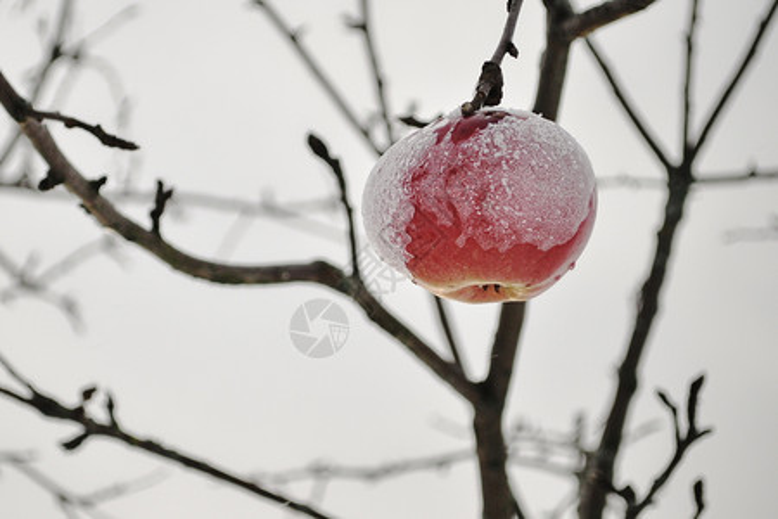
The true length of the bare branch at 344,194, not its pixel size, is 50 millimetres.
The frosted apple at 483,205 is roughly 74 millimetres across.
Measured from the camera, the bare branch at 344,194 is 399 millimetres away.
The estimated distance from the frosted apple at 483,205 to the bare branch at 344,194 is 66 millimetres.
